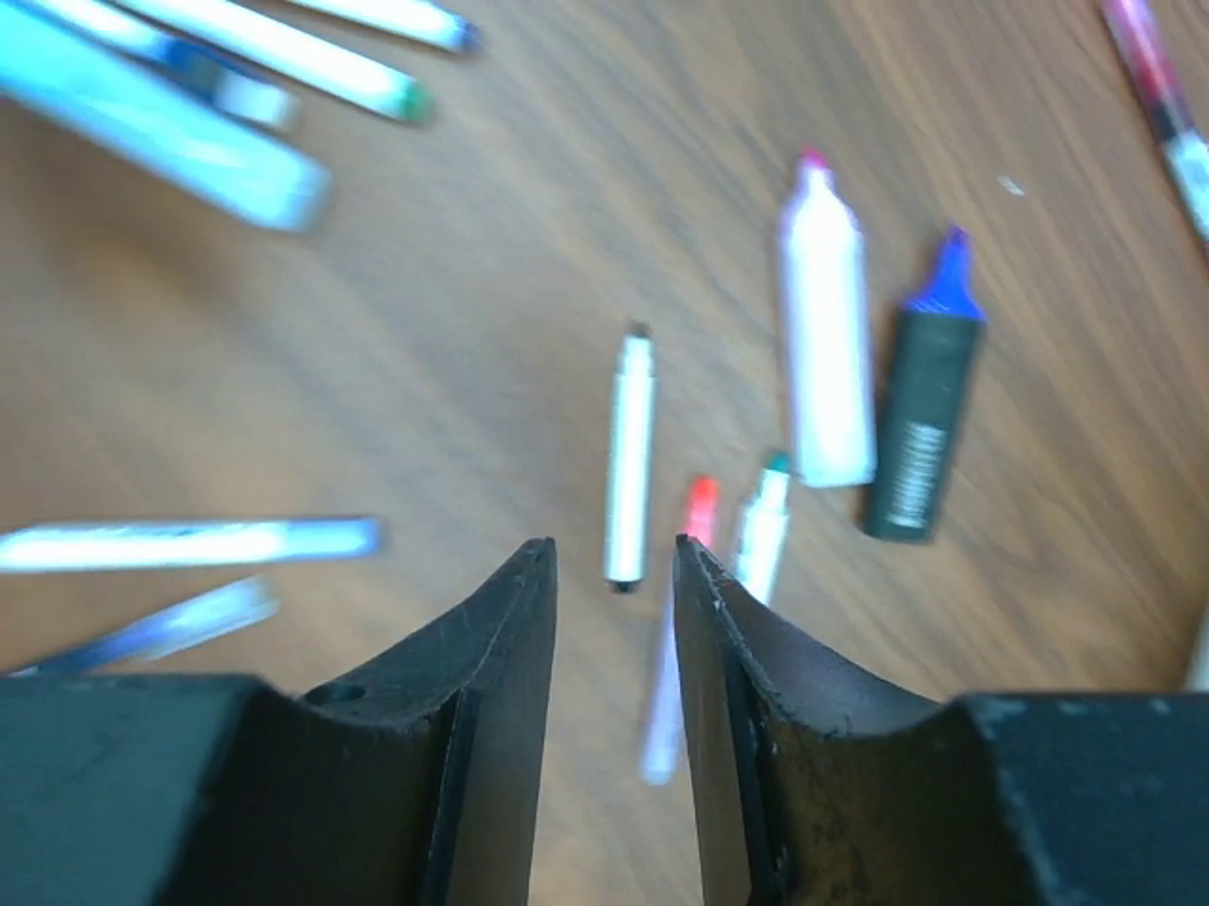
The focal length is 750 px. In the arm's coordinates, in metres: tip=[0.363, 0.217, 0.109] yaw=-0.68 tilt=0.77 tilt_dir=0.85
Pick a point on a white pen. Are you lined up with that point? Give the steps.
White pen: pixel (631, 452)
Going straight down, the gripper lands at: (604, 485)
Gap right in the image: about 0.009 m
Gap up in the image: about 0.013 m
Image right, in the arm's axes = (cos(yaw), sin(yaw)) = (cos(-0.68), sin(-0.68)) = (0.778, -0.629)
Image up, in the arm's axes = (-sin(yaw), cos(yaw)) = (0.629, 0.778)
Move = gap right * image right + gap up * image up = 0.009 * (0.778, -0.629) + 0.013 * (0.629, 0.778) = (0.015, 0.004) m
New position = tip + move = (0.363, 0.217) + (0.015, 0.004) = (0.378, 0.221) m
Distance to move = sqrt(0.015^2 + 0.004^2) = 0.016 m
Lined up (within 0.02 m)? 0.016 < 0.02, so yes
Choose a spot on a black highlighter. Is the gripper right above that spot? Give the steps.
Black highlighter: pixel (941, 325)
Going straight down, the gripper lands at: (604, 485)
Gap right in the image: about 0.102 m
Gap up in the image: about 0.052 m
Image right, in the arm's axes = (cos(yaw), sin(yaw)) = (cos(-0.68), sin(-0.68)) = (0.778, -0.629)
Image up, in the arm's axes = (-sin(yaw), cos(yaw)) = (0.629, 0.778)
Move = gap right * image right + gap up * image up = 0.102 * (0.778, -0.629) + 0.052 * (0.629, 0.778) = (0.112, -0.024) m
New position = tip + move = (0.363, 0.217) + (0.112, -0.024) = (0.475, 0.193) m
Distance to move = sqrt(0.112^2 + (-0.024)^2) = 0.115 m
Lined up (within 0.02 m)? 0.115 >= 0.02, so no
